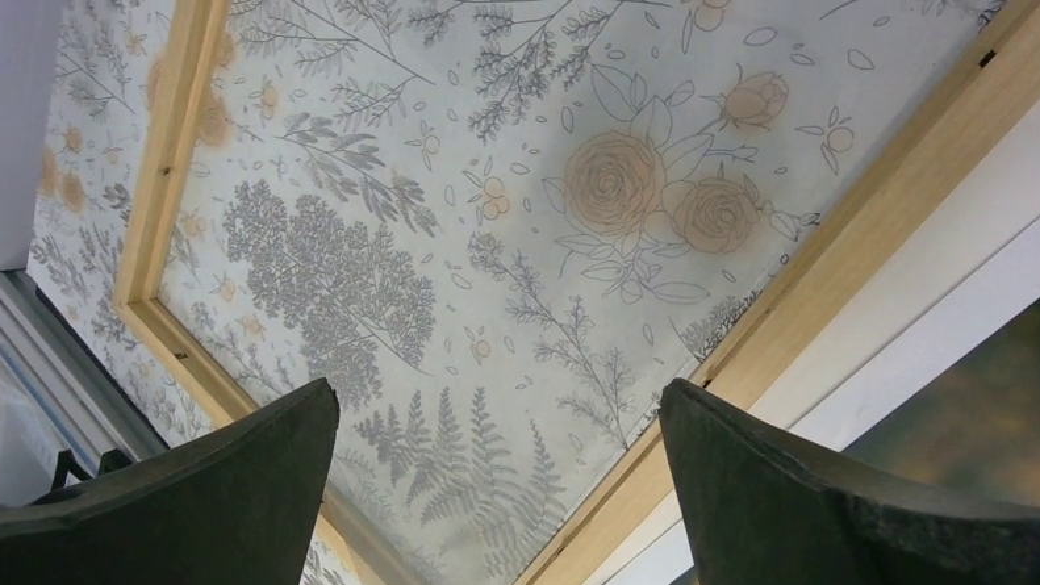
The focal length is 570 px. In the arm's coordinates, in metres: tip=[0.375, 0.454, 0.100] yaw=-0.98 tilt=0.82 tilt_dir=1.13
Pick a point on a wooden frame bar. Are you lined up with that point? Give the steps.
Wooden frame bar: at (999, 78)
Going straight down, the gripper lands at: (612, 326)
Gap right in the image ≈ 0.108 m
Gap up in the image ≈ 0.080 m
Image right, in the arm's axes = (cos(yaw), sin(yaw)) = (cos(-0.98), sin(-0.98)) = (0.557, -0.830)
Image up, in the arm's axes = (-sin(yaw), cos(yaw)) = (0.830, 0.557)
Move = gap right * image right + gap up * image up = 0.108 * (0.557, -0.830) + 0.080 * (0.830, 0.557) = (0.127, -0.045) m
Goal = tip + move = (0.375, 0.454) + (0.127, -0.045) = (0.502, 0.409) m
Length of the move = sqrt(0.127^2 + (-0.045)^2) = 0.135 m
Lined up (within 0.02 m)? 0.135 >= 0.02, so no
